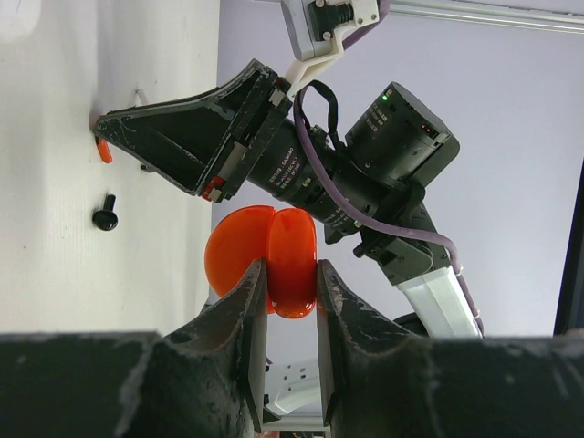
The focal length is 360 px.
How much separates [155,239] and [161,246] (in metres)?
0.024

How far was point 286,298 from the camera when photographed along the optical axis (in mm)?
139

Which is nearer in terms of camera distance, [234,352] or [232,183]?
[234,352]

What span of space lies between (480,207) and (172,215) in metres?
0.744

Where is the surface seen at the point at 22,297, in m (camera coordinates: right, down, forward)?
(-0.141, 0.040, 0.180)

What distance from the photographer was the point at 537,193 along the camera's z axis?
0.884m

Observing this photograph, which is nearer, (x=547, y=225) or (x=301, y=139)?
(x=301, y=139)

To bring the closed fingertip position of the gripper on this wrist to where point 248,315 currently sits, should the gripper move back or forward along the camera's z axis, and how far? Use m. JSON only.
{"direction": "back", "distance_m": 0.061}

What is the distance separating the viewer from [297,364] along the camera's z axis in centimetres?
54.0

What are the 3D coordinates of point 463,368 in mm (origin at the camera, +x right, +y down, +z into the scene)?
(15, 14, 33)

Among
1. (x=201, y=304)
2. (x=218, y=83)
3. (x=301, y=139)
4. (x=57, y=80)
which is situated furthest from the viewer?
(x=218, y=83)

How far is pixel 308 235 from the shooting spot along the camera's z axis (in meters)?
0.142

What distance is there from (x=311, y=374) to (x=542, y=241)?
73.5 centimetres

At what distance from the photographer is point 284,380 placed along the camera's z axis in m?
0.530

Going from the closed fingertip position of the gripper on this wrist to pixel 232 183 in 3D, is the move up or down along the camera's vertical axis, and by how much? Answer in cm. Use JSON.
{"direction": "up", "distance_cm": 4.3}

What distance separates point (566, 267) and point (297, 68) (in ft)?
3.314

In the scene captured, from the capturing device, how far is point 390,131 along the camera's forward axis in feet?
0.793

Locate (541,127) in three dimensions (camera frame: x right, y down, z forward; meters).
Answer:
(0.597, -0.223, 0.861)

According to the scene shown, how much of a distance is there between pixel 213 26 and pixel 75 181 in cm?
56.7

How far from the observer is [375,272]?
2.894 feet

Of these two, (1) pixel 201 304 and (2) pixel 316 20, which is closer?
(2) pixel 316 20

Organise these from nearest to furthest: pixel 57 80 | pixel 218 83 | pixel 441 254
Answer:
pixel 57 80
pixel 441 254
pixel 218 83

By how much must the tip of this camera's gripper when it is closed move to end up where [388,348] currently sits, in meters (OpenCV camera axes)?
(0.019, 0.004, -0.086)

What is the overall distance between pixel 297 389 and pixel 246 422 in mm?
477

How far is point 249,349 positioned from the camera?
3.25 inches

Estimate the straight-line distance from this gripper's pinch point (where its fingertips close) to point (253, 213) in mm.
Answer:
28

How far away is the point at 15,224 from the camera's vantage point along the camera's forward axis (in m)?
0.172
